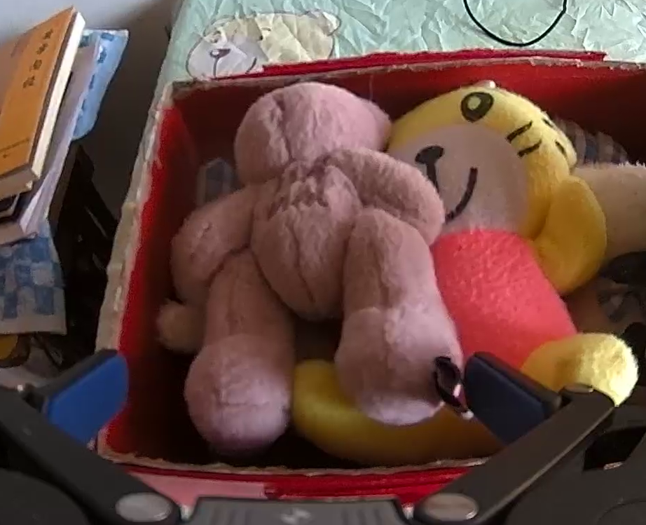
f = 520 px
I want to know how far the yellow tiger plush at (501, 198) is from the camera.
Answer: 195 mm
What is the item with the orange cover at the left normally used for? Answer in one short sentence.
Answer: It is a book, normally used for reading.
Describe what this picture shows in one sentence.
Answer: A gripper with blue-padded fingers is held over an open red box of stuffed toys, including a pinkish one and a yellow one with a smiling face, with books off to the left.
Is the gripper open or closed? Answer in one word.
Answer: Open
